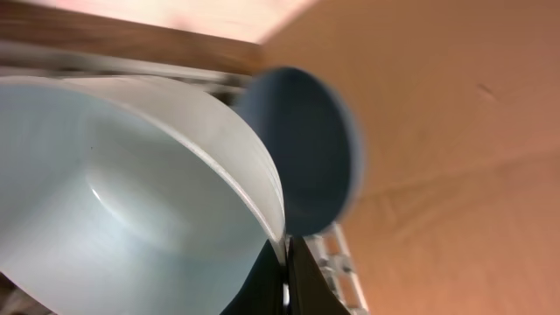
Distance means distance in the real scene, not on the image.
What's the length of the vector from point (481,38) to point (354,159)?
approx. 0.31 meters
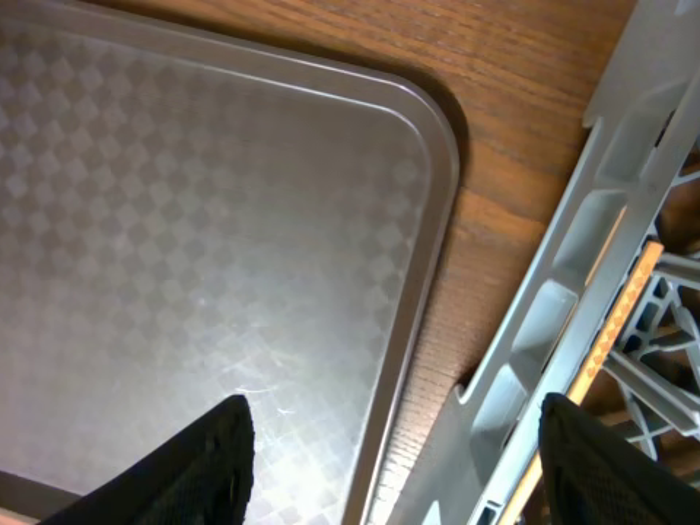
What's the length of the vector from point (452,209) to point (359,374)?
approx. 0.10 meters
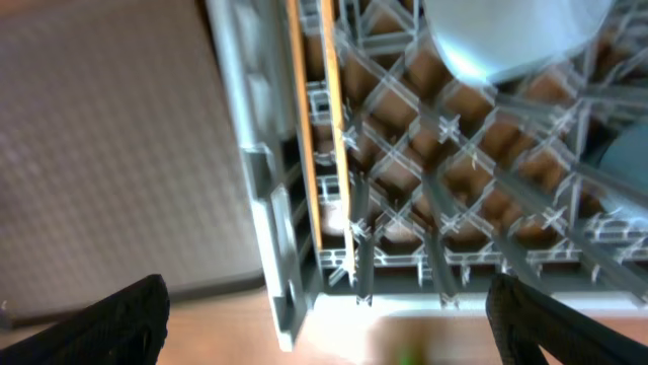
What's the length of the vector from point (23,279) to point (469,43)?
approx. 0.50 meters
